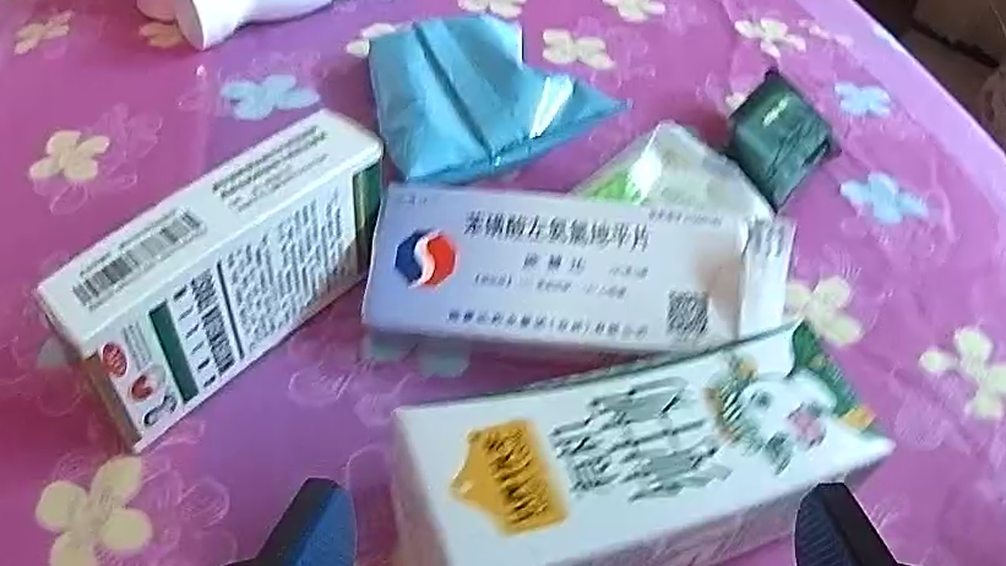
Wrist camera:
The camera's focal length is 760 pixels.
If the barcode were spun around to face directly away from the crumpled green-and-white wrapper, which side of the picture would it be facing, left or right?
A) right B) left
=> B)
Which side of the crumpled green-and-white wrapper is the barcode on, left or right?
A) left B) right
=> A)
Which of the barcode or the dark green foil packet at (778, 132) could a straight wire from the camera reach only using the longer length?
A) the dark green foil packet B) the barcode
=> A)
Which way should the wrist camera pan, left or right, to bring the dark green foil packet at (778, 132) to the middle of the image?
A) left B) right
=> B)
If the camera had to dodge the dark green foil packet at (778, 132), which way should it dodge, left or right?
A) right B) left
=> B)
